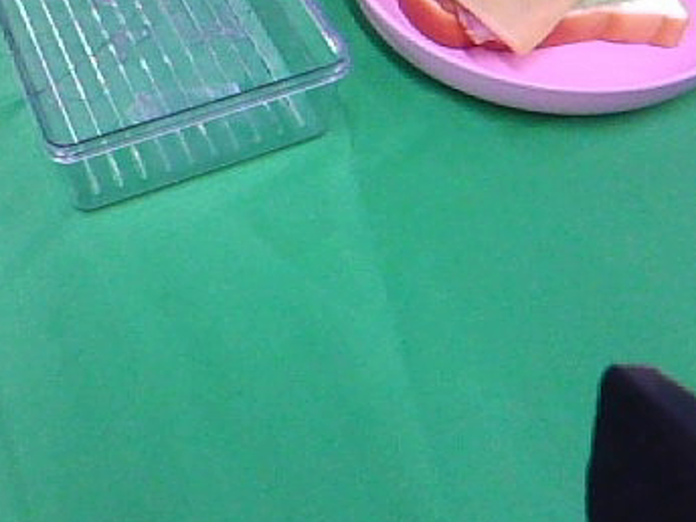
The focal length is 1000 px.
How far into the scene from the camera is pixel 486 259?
0.427 metres

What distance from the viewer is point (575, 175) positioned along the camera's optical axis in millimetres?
455

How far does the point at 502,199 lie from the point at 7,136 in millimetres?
224

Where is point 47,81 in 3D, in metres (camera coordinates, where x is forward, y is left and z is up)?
(0.460, 0.142, 0.085)

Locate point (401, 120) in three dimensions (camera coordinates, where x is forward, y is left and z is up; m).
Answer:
(0.465, -0.025, 0.066)

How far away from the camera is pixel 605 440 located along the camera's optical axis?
4.76 inches

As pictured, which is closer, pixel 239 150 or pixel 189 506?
pixel 189 506

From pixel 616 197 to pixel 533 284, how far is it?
0.205ft

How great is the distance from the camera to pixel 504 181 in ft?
1.476

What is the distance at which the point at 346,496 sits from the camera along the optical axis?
367 mm

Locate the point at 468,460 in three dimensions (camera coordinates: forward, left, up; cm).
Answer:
(37.8, -4.3, -7.2)

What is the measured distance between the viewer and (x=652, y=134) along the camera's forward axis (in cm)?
47.1

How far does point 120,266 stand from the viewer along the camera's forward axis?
410 mm

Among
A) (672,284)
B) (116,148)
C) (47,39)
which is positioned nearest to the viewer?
(116,148)

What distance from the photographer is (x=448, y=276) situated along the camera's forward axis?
421 millimetres

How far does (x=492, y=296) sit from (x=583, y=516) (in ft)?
0.300

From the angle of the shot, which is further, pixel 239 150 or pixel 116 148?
pixel 239 150

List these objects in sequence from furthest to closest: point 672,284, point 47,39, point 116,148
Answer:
point 47,39 → point 672,284 → point 116,148

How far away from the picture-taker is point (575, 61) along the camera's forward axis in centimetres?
48.9

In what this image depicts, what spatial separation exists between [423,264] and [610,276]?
0.077 metres

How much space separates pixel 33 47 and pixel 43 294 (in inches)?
5.55

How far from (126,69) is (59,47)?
3.7cm

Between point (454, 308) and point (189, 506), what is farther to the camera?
point (454, 308)
